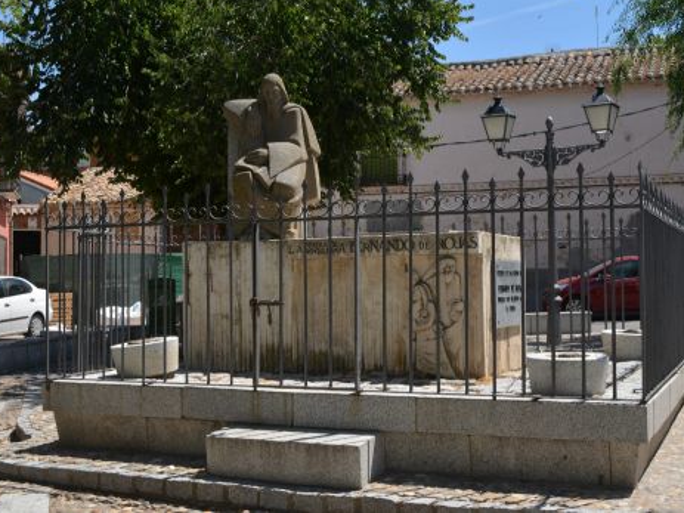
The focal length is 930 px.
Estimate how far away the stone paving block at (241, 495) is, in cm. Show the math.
Endpoints: (227, 497), (259, 497)
Real size ≈ 21.6 cm
Apparent size = 259 - 227 = 32 px
Depth = focal length · real size / apparent size = 930 · 21.6 / 32 = 627.8 cm
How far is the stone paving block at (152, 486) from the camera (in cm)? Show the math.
Endpoints: (133, 479), (166, 479)
Real size ≈ 23.8 cm
Apparent size = 166 - 133 = 33 px
Depth = focal length · real size / apparent size = 930 · 23.8 / 33 = 670.7 cm
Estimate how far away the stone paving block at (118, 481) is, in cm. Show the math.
Endpoints: (99, 480), (133, 483)
Real size ≈ 25.2 cm
Apparent size = √((133 - 99)² + (483 - 480)²) = 34 px
Depth = focal length · real size / apparent size = 930 · 25.2 / 34 = 689.3 cm
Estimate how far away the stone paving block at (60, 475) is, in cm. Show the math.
Endpoints: (43, 473), (74, 473)
Real size ≈ 24.0 cm
Apparent size = 74 - 43 = 31 px
Depth = focal length · real size / apparent size = 930 · 24.0 / 31 = 720.0 cm
